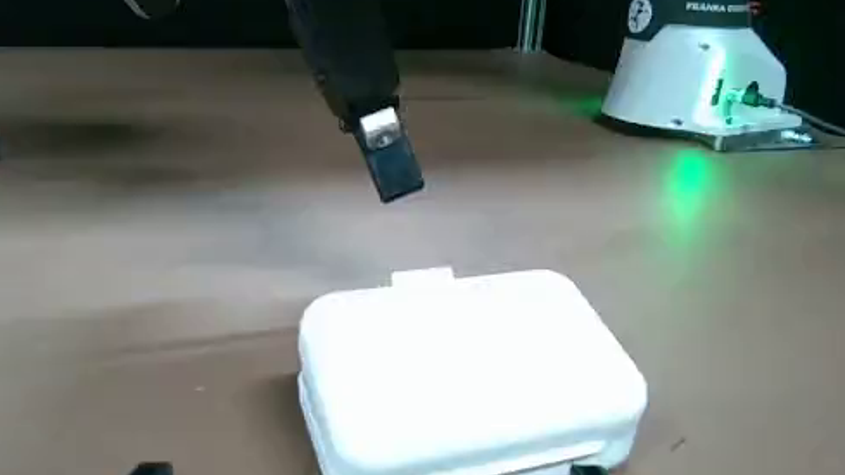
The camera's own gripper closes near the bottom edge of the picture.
The in-plane displacement between the gripper axis and the box seen at (460, 387) amounts to 23 millimetres right and 3 millimetres up.
